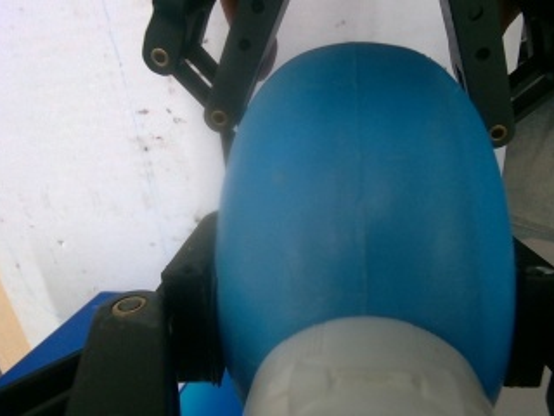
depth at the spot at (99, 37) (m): 0.31
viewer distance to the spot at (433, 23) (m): 0.25
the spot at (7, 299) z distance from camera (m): 0.46
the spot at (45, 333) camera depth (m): 0.46
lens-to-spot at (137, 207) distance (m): 0.36
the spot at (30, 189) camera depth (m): 0.38
